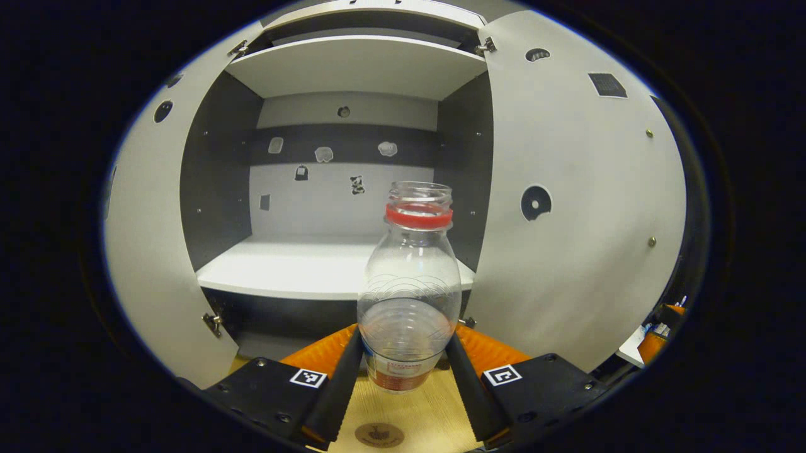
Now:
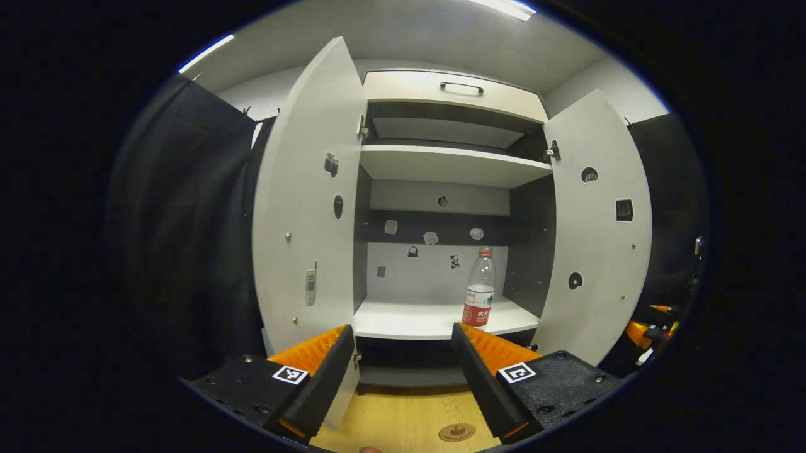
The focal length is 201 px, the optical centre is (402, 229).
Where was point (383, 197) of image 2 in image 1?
[273, 116]
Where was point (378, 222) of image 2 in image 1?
[262, 141]
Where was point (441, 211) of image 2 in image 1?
[341, 122]
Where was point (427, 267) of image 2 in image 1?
[320, 194]
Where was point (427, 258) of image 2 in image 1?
[320, 182]
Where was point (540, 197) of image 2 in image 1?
[472, 99]
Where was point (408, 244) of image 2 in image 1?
[296, 164]
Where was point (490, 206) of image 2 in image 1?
[409, 118]
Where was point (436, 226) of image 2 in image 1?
[334, 141]
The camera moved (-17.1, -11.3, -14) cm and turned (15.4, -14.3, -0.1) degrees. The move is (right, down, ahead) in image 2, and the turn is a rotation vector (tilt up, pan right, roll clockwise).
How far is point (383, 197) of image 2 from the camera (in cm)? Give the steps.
Match in image 1: (273, 116)
Lens distortion: too large to triangulate
Depth: about 67.3 cm
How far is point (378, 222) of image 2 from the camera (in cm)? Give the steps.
Match in image 1: (262, 141)
Lens distortion: too large to triangulate
Depth: about 67.1 cm
